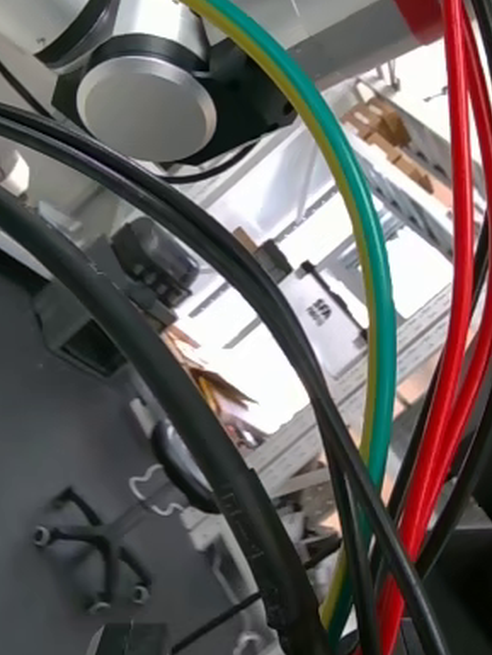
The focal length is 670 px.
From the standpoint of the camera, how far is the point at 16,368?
7.863 ft

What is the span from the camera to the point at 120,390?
10.002ft

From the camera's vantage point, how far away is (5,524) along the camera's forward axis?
68.30 inches

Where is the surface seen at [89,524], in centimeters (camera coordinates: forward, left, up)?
(201.5, 46.8, -59.4)

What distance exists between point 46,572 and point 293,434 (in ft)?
4.589

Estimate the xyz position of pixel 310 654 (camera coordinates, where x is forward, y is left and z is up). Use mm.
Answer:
(82, -8, -41)

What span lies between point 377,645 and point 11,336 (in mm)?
2624

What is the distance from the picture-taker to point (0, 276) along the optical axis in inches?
113.52

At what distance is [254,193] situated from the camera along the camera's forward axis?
3514mm

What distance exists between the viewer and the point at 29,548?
173.8cm

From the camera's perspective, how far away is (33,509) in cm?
187.3

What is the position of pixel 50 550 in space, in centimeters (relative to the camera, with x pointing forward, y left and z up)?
(180.2, 52.3, -59.9)

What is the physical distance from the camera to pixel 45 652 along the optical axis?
1.518 m

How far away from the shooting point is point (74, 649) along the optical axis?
5.244ft

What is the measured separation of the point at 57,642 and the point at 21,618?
0.356 ft
